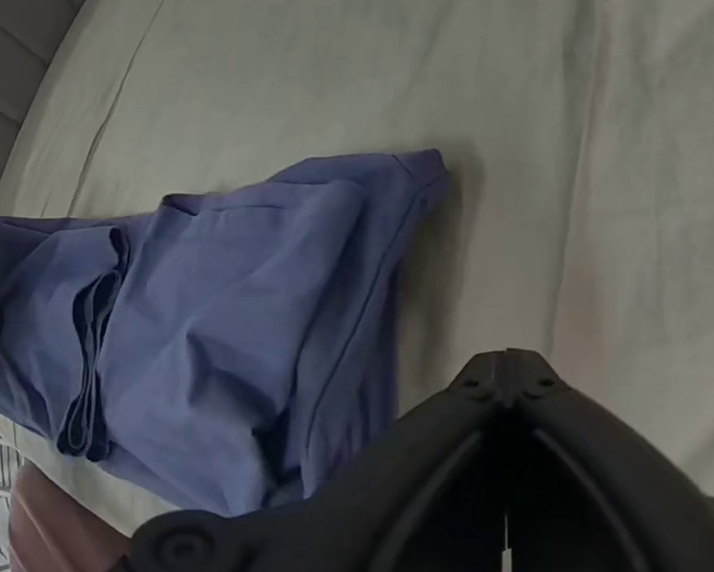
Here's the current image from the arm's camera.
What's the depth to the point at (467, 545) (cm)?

That's 8.2 cm.

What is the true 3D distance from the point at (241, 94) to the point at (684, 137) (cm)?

Roughly 26.8 cm in a straight line.

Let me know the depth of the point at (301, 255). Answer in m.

0.201 m.

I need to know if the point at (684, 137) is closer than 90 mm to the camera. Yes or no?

No

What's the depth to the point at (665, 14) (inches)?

Its depth is about 5.7 in.

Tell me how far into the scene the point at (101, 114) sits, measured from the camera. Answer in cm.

It's 45.2 cm away.

